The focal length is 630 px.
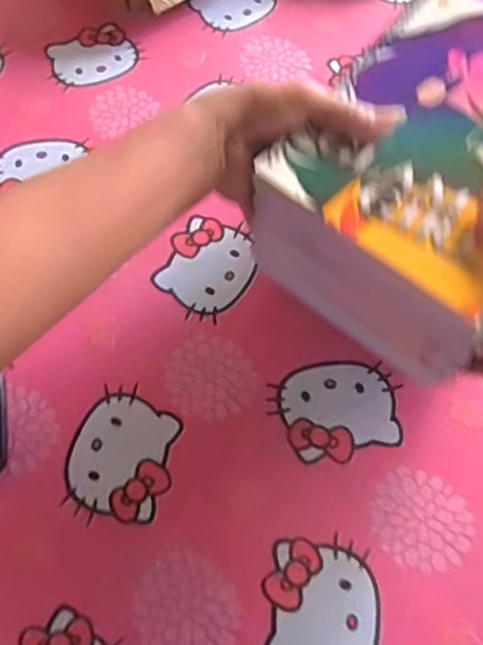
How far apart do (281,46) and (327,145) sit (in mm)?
297

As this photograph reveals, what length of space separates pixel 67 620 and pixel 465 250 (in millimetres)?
323

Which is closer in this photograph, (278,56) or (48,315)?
(48,315)

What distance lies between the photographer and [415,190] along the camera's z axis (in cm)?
35.3

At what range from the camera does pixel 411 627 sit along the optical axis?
1.292 ft

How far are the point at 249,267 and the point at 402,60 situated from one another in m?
0.189

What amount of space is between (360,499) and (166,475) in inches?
5.17

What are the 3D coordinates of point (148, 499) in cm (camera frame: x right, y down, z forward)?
(-6.2, 11.7, 42.6)

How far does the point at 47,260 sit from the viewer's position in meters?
0.298

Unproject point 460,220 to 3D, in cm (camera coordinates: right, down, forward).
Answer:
(12.1, -5.7, 34.6)

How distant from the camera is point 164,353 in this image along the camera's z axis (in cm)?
46.9

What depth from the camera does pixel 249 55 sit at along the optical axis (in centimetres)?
60.2

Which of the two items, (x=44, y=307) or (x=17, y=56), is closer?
(x=44, y=307)

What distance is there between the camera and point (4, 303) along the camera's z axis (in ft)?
0.955

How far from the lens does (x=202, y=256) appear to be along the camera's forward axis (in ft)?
1.656

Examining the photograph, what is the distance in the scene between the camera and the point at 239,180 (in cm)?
37.0

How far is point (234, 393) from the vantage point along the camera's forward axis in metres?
0.457

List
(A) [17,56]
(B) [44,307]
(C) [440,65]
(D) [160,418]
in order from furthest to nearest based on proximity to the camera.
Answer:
(A) [17,56], (D) [160,418], (C) [440,65], (B) [44,307]

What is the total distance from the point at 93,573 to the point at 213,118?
11.39 inches

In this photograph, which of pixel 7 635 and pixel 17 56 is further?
pixel 17 56

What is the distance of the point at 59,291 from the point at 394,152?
20.3cm

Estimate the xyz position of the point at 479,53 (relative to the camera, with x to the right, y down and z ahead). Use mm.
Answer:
(149, -168, 388)

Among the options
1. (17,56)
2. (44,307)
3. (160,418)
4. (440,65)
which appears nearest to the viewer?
(44,307)
